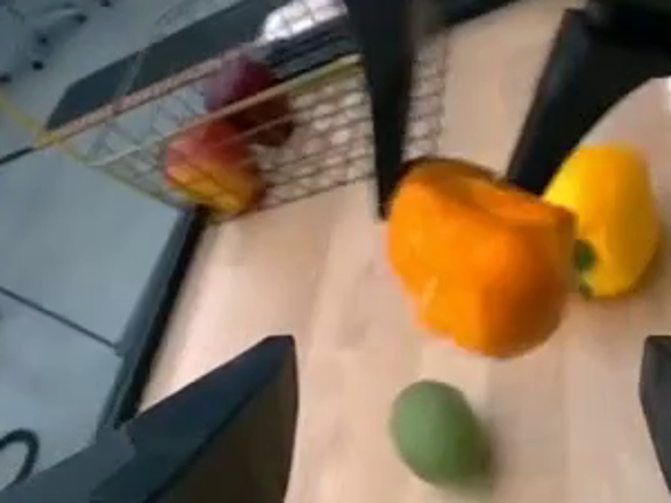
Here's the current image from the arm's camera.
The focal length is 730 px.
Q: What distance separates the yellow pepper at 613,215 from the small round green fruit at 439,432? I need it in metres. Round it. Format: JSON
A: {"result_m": 0.14}
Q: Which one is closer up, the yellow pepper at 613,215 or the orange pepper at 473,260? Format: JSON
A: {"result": "orange pepper"}
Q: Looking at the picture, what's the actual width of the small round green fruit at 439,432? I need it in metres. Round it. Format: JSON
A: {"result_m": 0.04}
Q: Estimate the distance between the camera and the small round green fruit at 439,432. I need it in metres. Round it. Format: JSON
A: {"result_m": 0.37}
